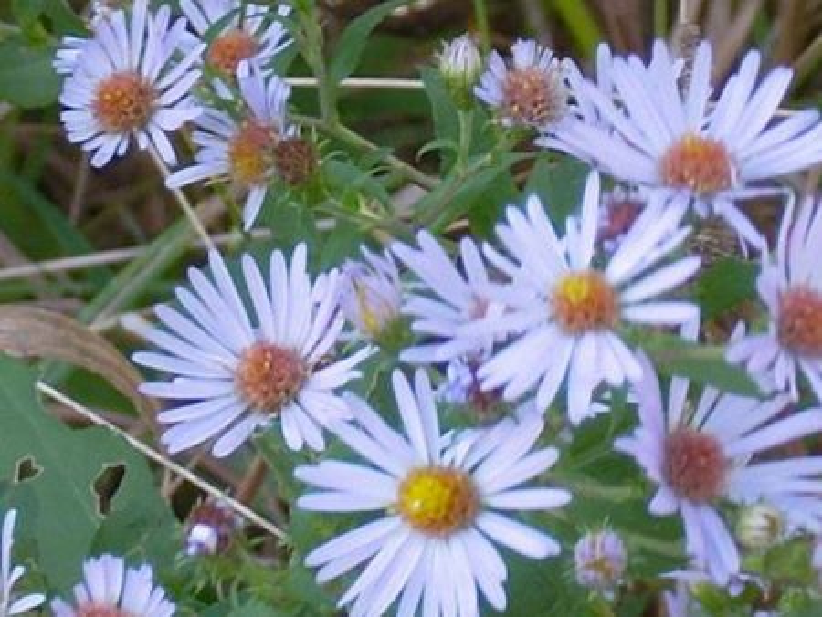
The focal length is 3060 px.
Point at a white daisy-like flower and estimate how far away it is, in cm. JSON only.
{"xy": [581, 300], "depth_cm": 29.7}
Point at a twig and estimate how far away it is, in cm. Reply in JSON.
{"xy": [163, 460], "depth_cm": 38.3}
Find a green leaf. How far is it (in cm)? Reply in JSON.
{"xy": [726, 285], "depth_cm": 30.8}
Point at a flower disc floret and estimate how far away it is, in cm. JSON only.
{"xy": [437, 501], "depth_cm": 30.7}
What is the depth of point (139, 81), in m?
0.365
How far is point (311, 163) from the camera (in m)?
0.334
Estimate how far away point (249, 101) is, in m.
0.344
